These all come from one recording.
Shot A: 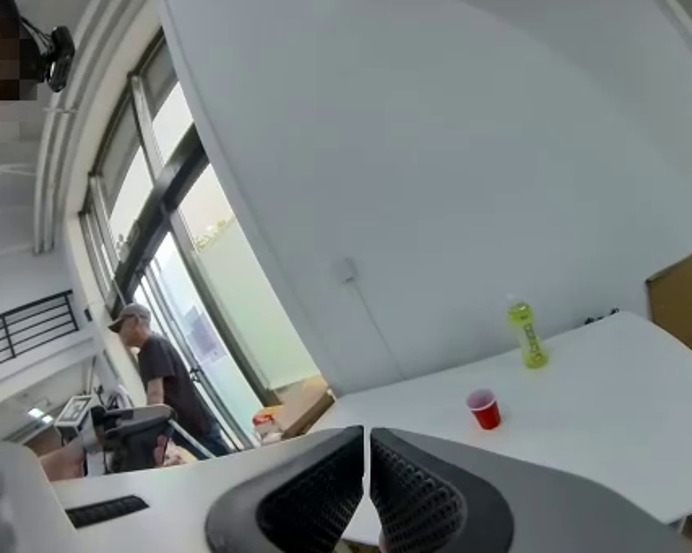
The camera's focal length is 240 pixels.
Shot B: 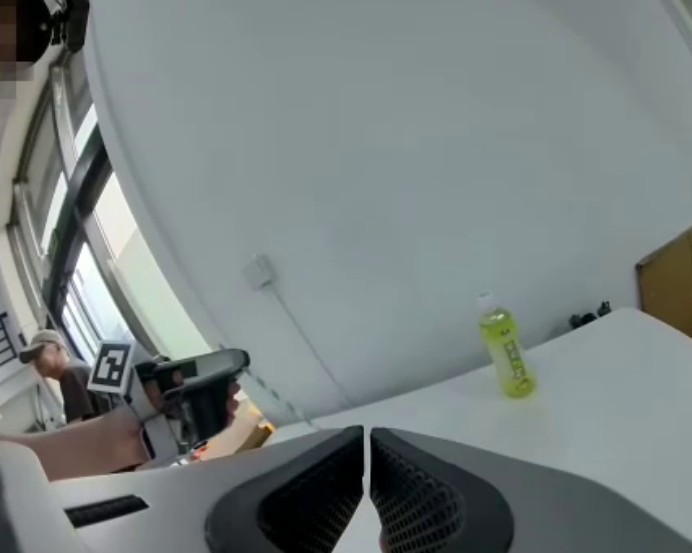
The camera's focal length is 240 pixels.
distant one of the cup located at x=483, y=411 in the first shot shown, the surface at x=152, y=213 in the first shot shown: surface at x=152, y=213 in the first shot shown
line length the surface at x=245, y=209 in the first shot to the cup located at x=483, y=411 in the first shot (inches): 47.7
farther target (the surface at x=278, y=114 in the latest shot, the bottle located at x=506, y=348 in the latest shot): surface at x=278, y=114 in the latest shot
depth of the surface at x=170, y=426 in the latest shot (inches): 8.9
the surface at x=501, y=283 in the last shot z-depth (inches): 23.4
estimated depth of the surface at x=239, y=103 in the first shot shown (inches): 42.7
